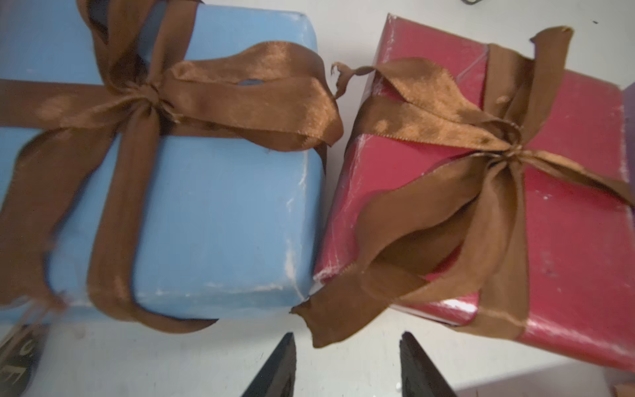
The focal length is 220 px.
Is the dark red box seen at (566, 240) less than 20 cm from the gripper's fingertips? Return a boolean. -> True
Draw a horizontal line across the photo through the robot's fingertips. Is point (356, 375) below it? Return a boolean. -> True
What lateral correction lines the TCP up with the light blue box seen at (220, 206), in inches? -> 1.8 in left
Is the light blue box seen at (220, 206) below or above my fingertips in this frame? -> Above
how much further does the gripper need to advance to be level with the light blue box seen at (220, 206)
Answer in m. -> 0.021 m
